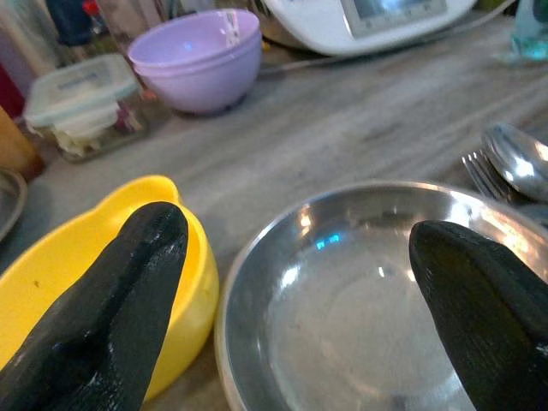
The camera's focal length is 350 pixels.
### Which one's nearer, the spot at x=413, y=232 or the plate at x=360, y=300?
The spot at x=413, y=232.

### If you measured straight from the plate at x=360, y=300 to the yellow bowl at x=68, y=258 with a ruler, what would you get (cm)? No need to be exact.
17 cm.

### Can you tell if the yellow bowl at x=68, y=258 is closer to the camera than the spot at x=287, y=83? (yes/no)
Yes.

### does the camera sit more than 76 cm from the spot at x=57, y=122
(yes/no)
No.

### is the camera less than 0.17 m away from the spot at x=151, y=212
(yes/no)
Yes.

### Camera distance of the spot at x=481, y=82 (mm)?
344 mm.

